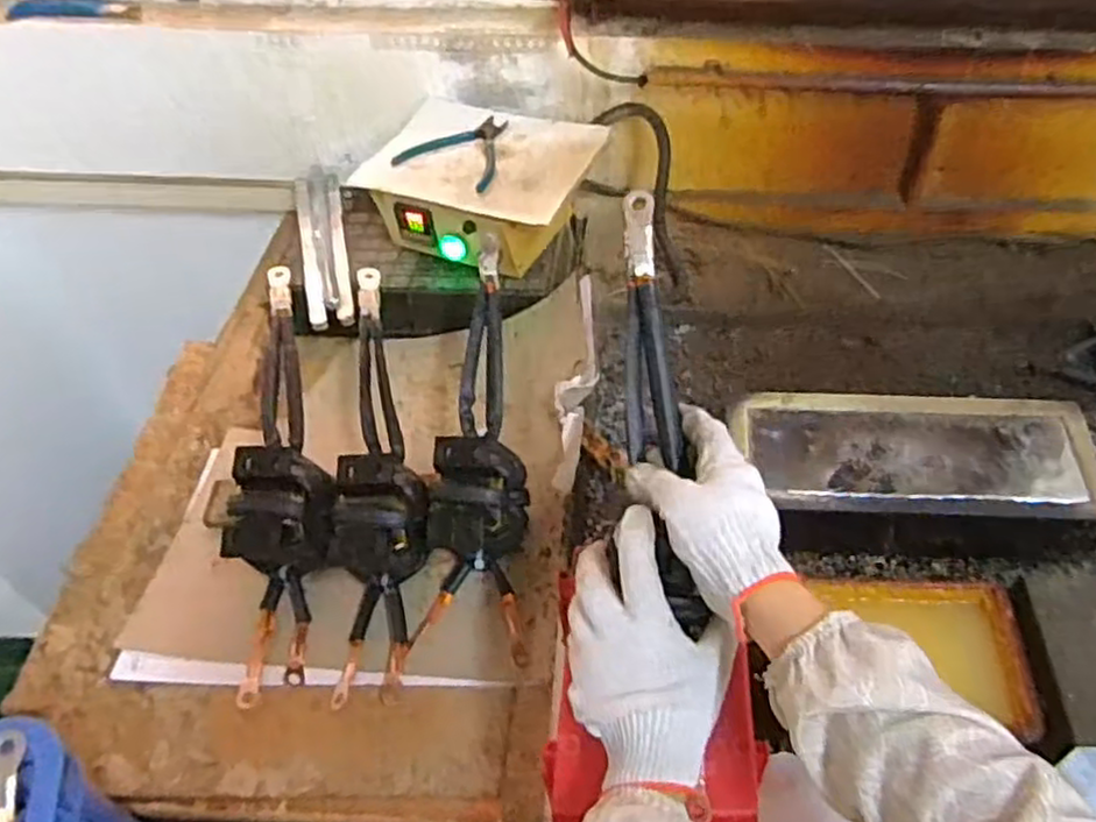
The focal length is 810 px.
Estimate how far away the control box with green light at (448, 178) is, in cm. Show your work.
Edge pixels: (353, 171), (566, 226)
Real size ~ 27.3 cm
Apparent size = sqrt((566 - 353)**2 + (226 - 171)**2) = 220 px
Distance from the camera = focal length * real size / apparent size = 810 * 27.3 / 220 = 100.5 cm
